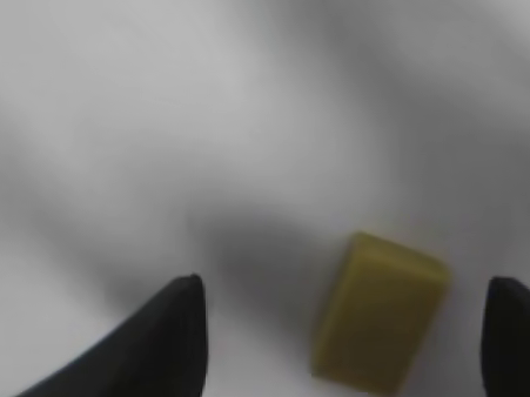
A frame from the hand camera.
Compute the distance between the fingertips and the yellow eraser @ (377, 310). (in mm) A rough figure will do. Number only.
10

